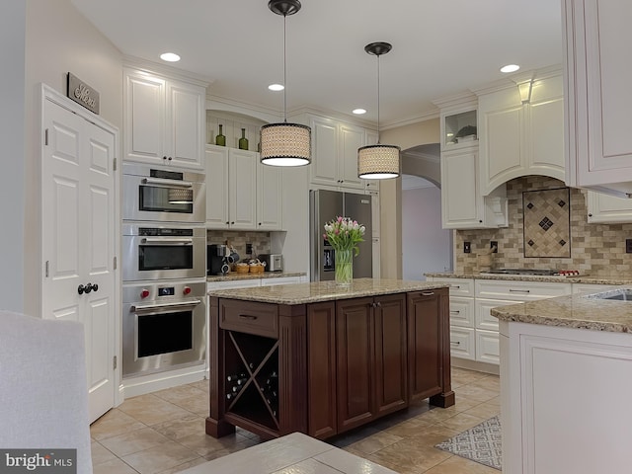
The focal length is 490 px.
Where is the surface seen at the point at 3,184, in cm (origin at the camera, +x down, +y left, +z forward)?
(-28, 166, 258)

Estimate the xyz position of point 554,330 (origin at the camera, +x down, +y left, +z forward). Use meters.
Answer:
(0.36, -0.91, 1.86)

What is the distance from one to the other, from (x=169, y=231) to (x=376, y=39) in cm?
229

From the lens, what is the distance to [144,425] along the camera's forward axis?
10.6 feet

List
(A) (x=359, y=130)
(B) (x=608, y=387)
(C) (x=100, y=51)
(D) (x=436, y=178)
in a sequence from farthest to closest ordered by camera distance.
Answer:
1. (D) (x=436, y=178)
2. (A) (x=359, y=130)
3. (C) (x=100, y=51)
4. (B) (x=608, y=387)

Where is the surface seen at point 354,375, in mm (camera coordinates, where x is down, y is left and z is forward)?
(823, -225, 2877)

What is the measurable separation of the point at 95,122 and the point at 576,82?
2.99m

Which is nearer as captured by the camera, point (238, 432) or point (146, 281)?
point (238, 432)

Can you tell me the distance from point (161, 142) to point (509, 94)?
127 inches

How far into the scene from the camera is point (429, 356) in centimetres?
346

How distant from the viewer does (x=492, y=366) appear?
4461 mm

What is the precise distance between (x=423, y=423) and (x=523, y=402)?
1.39 m

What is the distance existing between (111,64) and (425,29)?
238 centimetres

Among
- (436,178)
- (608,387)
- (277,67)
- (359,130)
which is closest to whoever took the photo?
(608,387)

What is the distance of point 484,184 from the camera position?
473 cm

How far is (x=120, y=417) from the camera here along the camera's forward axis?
3416mm

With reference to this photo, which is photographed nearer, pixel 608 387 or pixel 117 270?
pixel 608 387

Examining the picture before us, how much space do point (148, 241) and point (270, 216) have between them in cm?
157

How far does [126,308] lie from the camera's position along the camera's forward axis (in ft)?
12.7

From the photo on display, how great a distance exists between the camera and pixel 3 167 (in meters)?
2.58

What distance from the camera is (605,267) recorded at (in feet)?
14.2

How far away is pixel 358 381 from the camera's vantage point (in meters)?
2.91
